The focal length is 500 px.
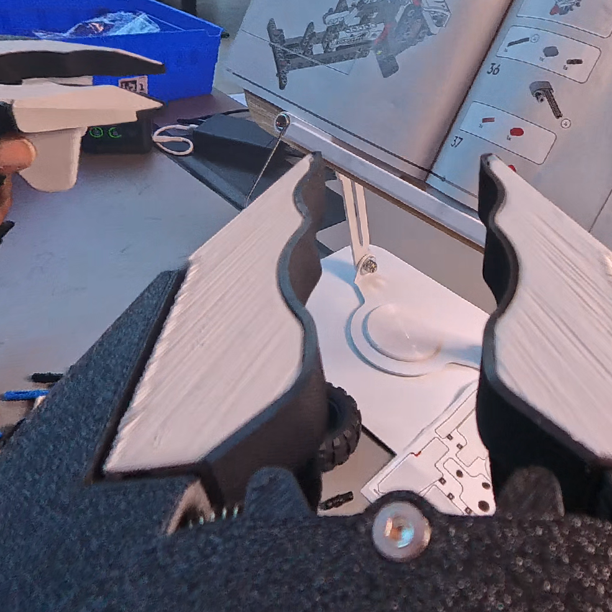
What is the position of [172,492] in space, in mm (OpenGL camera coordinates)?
(-14, -20, -68)

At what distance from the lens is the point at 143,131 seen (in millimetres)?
580

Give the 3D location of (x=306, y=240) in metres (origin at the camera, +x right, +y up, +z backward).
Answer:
(0.000, 0.014, -0.103)

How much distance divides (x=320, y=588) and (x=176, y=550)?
0.050ft

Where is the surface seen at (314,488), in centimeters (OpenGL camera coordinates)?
(0.9, -9.9, -31.9)

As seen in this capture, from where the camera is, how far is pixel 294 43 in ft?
1.05

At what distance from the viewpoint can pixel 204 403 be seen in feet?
0.25

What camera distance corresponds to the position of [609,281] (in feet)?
0.27

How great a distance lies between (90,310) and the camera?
16.28 inches

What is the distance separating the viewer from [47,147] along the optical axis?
0.27 m

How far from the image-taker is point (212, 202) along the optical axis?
1.777 feet

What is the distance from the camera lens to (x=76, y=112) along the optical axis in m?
0.26

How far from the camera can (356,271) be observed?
0.45 m
